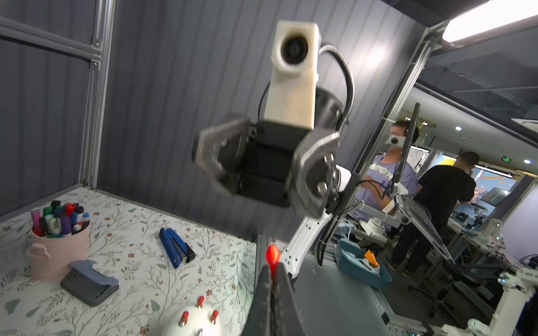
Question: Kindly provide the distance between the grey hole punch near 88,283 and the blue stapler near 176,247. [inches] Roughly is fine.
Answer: 8 inches.

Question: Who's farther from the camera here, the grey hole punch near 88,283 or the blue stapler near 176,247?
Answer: The blue stapler.

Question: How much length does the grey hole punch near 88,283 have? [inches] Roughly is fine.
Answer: 4 inches.

